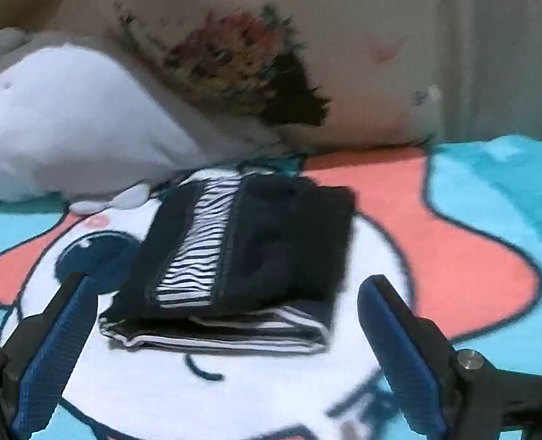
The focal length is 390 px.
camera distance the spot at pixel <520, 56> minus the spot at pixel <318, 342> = 10.9 cm
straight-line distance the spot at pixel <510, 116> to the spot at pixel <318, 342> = 36.0 cm
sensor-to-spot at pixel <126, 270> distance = 32.8 cm
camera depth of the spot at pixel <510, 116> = 39.5 cm
